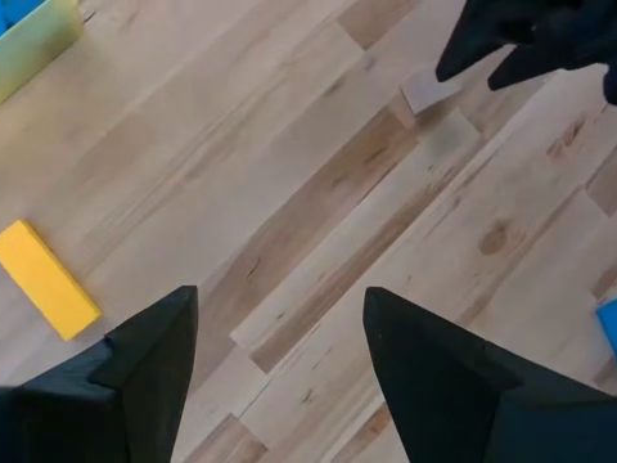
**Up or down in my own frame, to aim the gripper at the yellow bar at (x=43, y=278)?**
Down.

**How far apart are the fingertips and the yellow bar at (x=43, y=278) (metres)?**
0.244 m.

